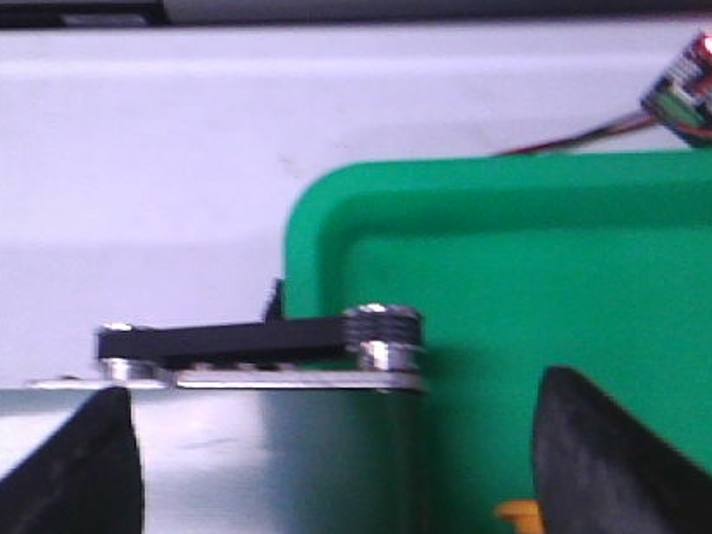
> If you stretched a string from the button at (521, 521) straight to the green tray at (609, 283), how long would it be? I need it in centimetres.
Around 10.9 cm.
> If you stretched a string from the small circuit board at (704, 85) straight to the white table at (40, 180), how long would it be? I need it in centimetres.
Around 30.1 cm.
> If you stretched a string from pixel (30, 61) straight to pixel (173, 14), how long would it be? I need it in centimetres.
Around 7.6 cm.
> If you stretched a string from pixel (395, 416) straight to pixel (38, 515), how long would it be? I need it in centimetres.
Around 19.9 cm.
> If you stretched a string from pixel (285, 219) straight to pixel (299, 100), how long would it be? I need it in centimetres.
Around 6.2 cm.
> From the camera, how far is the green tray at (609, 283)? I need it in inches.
Around 14.1 in.
